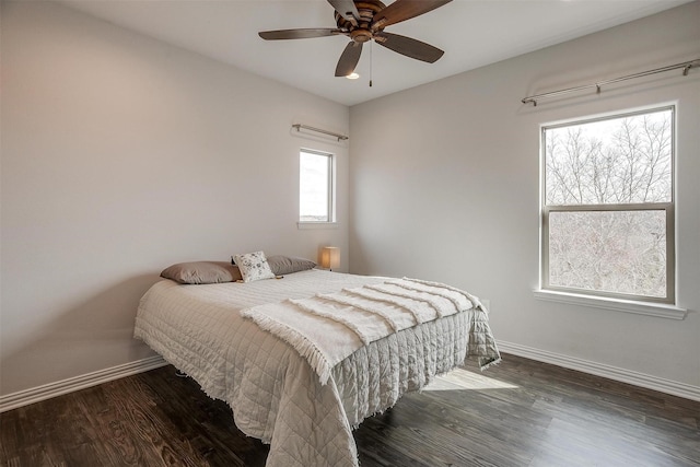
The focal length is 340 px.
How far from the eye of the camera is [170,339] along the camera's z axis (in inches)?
89.6

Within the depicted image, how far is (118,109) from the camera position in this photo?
108 inches

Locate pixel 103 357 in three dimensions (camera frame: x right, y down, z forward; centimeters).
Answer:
(-197, 99, 271)

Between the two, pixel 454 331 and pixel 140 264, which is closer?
pixel 454 331

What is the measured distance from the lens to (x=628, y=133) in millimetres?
2781

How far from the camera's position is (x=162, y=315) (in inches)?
95.2

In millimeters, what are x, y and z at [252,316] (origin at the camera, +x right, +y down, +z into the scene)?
(-509, 432, 1767)

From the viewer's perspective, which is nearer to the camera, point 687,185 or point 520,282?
point 687,185

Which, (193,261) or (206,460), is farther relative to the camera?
(193,261)

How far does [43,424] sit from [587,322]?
4015 mm

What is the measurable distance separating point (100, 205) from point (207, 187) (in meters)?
0.88

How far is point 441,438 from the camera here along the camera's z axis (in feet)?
6.40

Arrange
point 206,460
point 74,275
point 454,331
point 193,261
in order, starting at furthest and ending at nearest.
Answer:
point 193,261
point 74,275
point 454,331
point 206,460

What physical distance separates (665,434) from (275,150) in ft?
12.8

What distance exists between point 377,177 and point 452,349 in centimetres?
268

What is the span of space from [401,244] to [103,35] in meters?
3.42

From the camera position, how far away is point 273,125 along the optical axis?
12.6ft

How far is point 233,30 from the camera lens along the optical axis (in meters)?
2.80

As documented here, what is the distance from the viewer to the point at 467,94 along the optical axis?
11.7 ft

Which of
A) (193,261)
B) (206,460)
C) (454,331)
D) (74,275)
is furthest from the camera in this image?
(193,261)

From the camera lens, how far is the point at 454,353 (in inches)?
85.4

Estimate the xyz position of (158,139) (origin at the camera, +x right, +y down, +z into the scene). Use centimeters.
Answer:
(-168, -82, 297)

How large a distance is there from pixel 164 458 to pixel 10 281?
1670 millimetres
